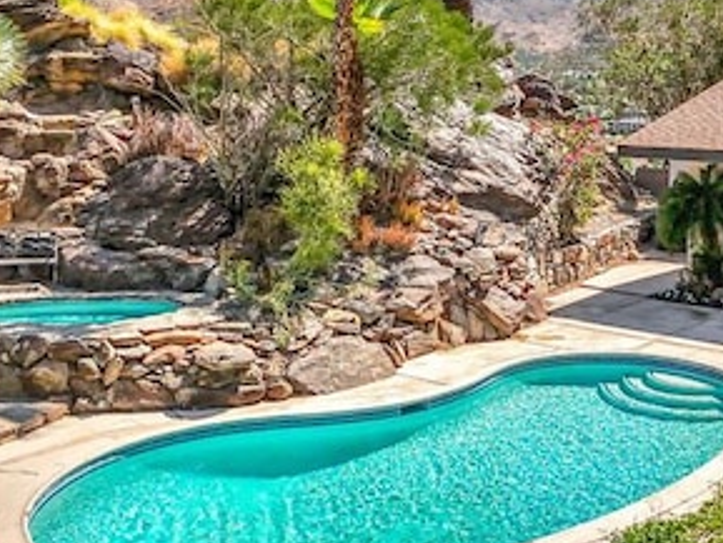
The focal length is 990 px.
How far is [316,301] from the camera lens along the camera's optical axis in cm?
1530

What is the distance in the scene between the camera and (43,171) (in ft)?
72.0

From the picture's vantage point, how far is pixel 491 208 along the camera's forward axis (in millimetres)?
20247

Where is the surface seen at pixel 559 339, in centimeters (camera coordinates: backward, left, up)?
(-1617, -326, -111)

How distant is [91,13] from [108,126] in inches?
225

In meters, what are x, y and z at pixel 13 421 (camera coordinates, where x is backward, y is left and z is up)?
(-12.92, 4.10, -1.76)

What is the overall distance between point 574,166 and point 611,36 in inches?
622

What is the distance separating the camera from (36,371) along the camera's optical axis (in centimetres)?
1363

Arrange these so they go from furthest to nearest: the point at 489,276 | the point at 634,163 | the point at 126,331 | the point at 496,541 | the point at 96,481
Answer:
the point at 634,163
the point at 489,276
the point at 126,331
the point at 96,481
the point at 496,541

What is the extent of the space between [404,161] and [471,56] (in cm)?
244

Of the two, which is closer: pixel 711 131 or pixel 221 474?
pixel 221 474

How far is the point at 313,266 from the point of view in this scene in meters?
15.8

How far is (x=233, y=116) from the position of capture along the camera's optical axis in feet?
61.7

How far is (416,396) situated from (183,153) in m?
10.0

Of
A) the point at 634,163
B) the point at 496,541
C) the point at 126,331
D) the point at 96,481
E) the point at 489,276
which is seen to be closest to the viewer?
the point at 496,541

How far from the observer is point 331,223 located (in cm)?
1557

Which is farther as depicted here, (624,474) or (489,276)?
(489,276)

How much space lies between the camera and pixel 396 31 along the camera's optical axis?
17.9m

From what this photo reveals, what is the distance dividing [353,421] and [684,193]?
8437mm

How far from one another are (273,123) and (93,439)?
297 inches

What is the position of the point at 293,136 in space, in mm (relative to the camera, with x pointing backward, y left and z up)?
(-18311, 1195, 2481)

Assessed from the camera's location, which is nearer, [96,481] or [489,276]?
[96,481]

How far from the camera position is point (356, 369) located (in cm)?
1453
